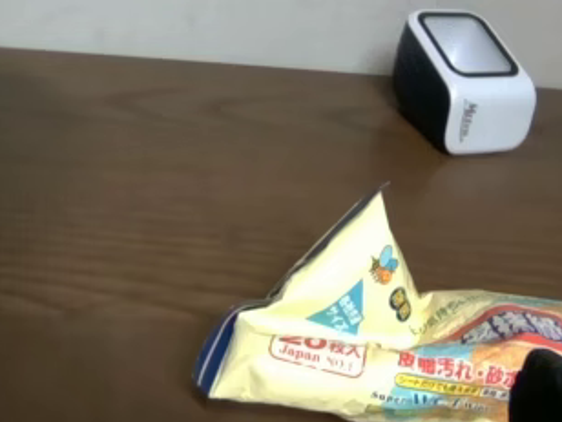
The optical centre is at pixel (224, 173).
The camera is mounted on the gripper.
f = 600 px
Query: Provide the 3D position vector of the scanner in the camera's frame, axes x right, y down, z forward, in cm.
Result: [19.5, -7.2, 47.5]
